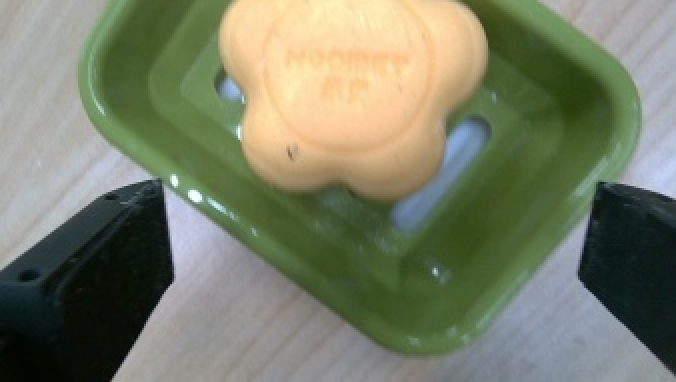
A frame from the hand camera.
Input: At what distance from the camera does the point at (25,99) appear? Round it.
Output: Its depth is about 6 inches.
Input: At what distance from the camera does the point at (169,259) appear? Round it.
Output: Its depth is about 4 inches.
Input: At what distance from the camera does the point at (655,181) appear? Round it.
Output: Its depth is about 5 inches.
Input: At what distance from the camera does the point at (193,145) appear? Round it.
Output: Its depth is about 5 inches.
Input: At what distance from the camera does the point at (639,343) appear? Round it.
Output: Its depth is about 6 inches.
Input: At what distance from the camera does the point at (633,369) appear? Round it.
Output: Its depth is about 6 inches.
